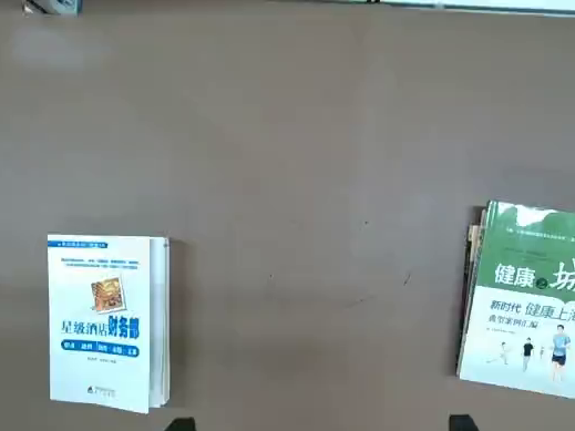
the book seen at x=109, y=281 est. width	0.155 metres
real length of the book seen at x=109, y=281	0.233 metres
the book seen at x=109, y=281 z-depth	0.584 metres
